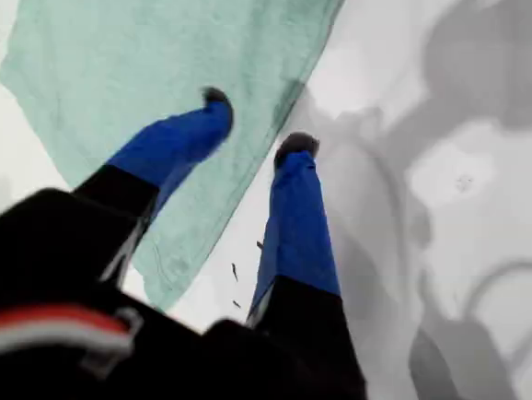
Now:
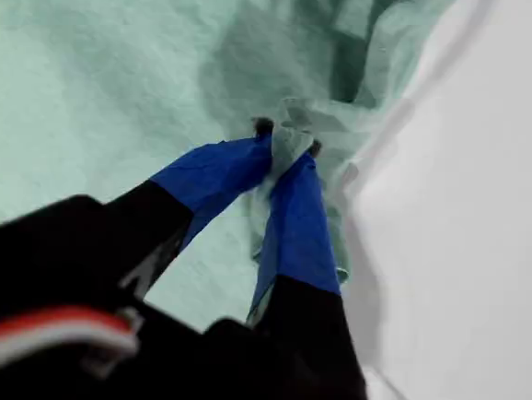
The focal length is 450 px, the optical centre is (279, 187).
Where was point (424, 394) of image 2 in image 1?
[502, 231]
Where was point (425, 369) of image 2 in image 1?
[499, 185]
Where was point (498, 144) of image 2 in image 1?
out of view
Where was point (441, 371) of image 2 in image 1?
[524, 184]
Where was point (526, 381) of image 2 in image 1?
out of view
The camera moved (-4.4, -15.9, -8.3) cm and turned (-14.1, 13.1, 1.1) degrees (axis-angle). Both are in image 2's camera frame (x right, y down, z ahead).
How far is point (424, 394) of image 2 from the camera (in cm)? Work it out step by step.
In image 1: (502, 231)
Lens distortion: small
Corrected for the turn = (502, 231) rotated by (14.1, -13.1, -1.1) degrees = (385, 117)
Disparity in y = 117 - 394 = -277 px
Pixels from centre = 117 - 187 = -70 px
Depth = (focal length × move down - pixels from centre × move ahead) / disparity = (450 × (-15.9) - (-70) × (-8.3)) / (-277) = (-7155 - 581) / (-277) = -7736 / (-277) = 27.9 cm
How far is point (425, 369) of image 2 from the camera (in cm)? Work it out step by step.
In image 1: (499, 185)
Lens distortion: small
Corrected for the turn = (499, 185) rotated by (14.1, -13.1, -1.1) degrees = (386, 73)
Disparity in y = 73 - 369 = -296 px
Pixels from centre = 73 - 187 = -114 px
Depth = (focal length × move down - pixels from centre × move ahead) / disparity = (450 × (-15.9) - (-114) × (-8.3)) / (-296) = (-7155 - 946.2) / (-296) = -8101.2 / (-296) = 27.4 cm
